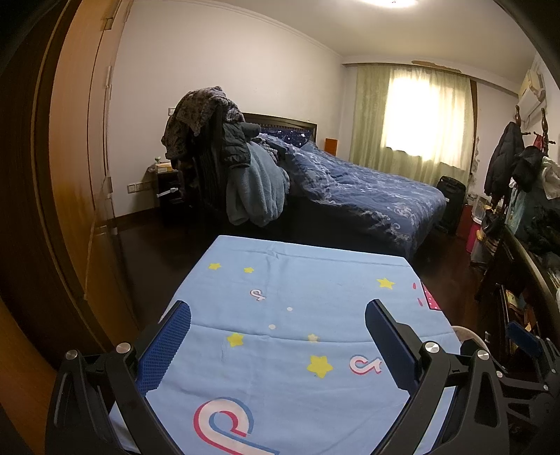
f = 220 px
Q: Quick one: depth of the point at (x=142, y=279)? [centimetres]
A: 115.6 cm
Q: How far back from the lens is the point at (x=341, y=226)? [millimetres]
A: 911 mm
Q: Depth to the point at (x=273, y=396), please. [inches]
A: 8.8 in
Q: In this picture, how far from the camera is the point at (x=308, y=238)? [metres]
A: 1.071 m
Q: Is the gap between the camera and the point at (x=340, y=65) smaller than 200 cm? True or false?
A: false
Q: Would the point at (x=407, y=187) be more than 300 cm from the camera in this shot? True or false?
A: false
